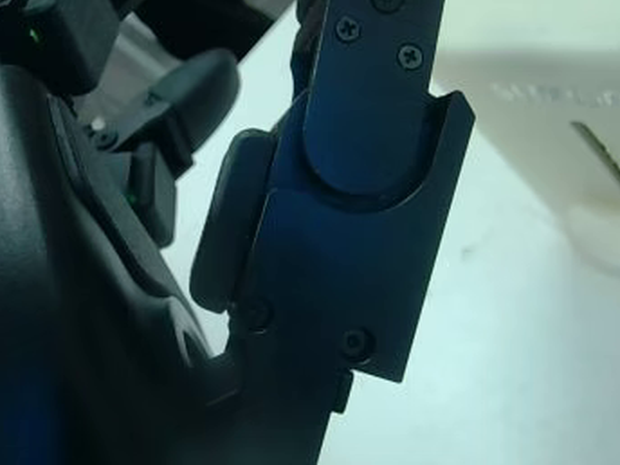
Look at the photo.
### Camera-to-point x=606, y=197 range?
approx. 0.118 meters

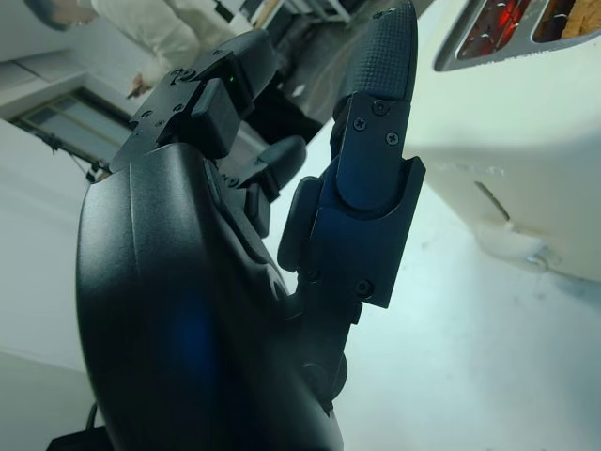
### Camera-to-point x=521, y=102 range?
approx. 0.069 meters

